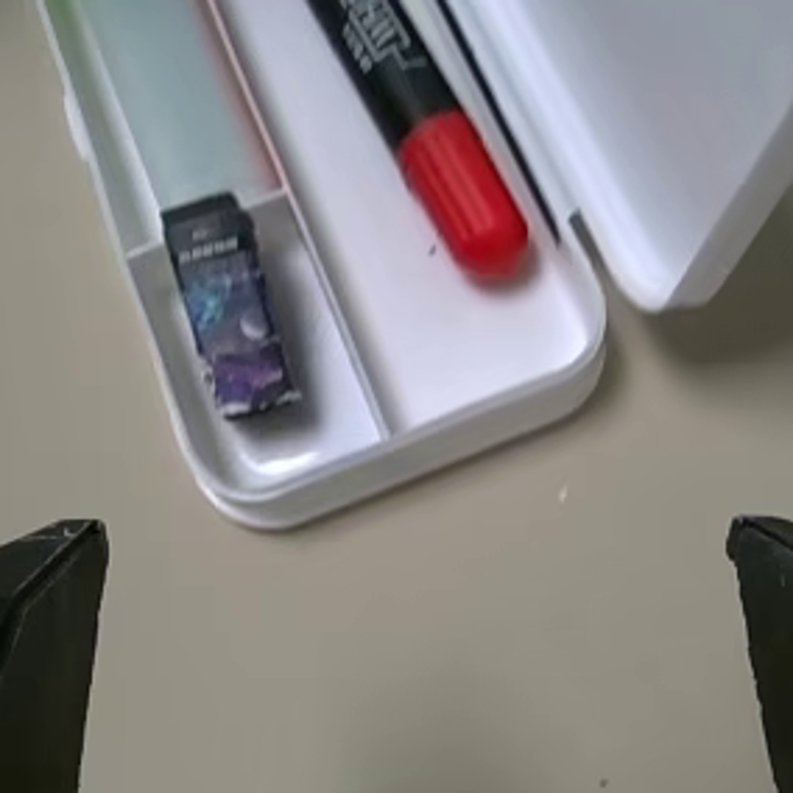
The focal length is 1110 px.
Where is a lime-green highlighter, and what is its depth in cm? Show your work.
Location: (166, 65)
Endpoints: (100, 46), (201, 6)
Span in the image = sqrt((201 - 100)**2 + (46 - 6)**2) = 109 px
Actual span ~ 2.5 cm
Depth = focal length * actual span / span in the image = 1110 * 2.5 / 109 = 25.5 cm
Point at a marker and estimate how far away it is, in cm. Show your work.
Location: (445, 163)
Endpoints: (351, 74), (419, 36)
Span in the image = sqrt((419 - 351)**2 + (74 - 36)**2) = 78 px
Actual span ~ 1.6 cm
Depth = focal length * actual span / span in the image = 1110 * 1.6 / 78 = 22.8 cm
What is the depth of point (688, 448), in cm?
20.7
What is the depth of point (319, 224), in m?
0.233
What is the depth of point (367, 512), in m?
0.215
